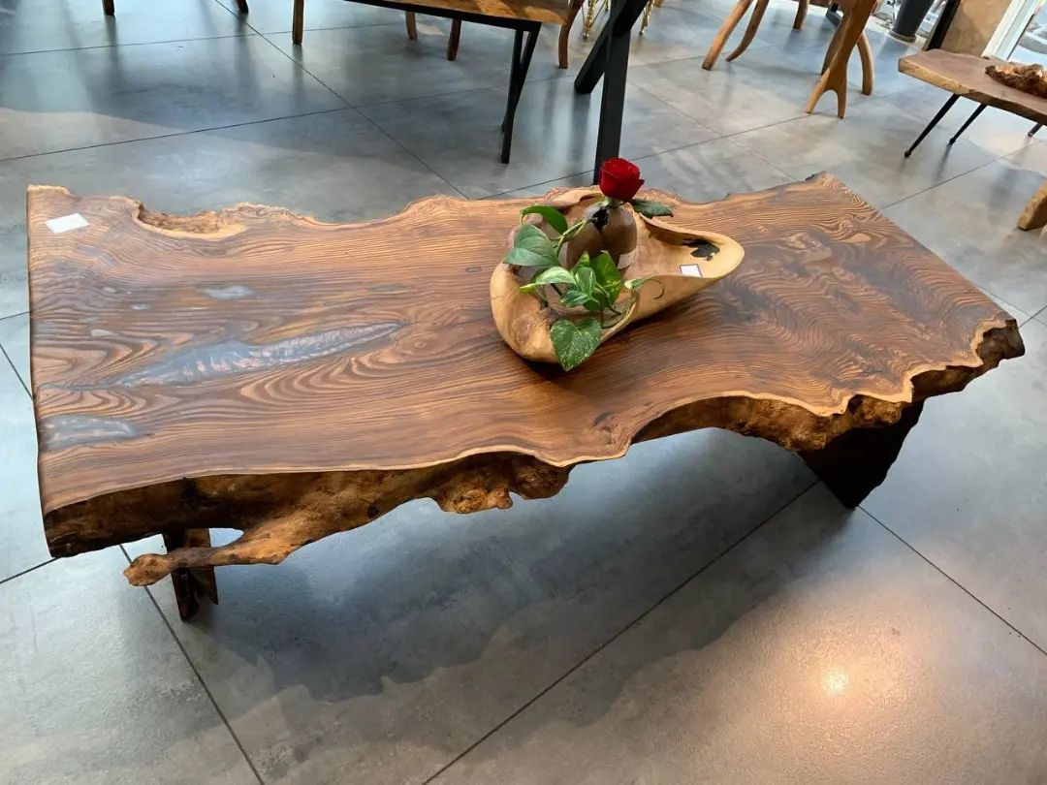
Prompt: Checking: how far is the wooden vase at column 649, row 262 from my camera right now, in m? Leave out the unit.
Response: 1.58

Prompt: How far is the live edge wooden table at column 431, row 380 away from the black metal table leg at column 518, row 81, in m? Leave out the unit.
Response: 1.49

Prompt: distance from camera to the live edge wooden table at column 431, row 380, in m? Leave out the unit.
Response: 1.37

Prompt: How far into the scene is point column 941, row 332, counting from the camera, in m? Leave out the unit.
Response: 1.61

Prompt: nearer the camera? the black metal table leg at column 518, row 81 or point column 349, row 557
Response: point column 349, row 557

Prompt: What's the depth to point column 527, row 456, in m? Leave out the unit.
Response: 1.30

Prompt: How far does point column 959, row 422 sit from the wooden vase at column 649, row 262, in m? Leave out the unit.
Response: 0.93

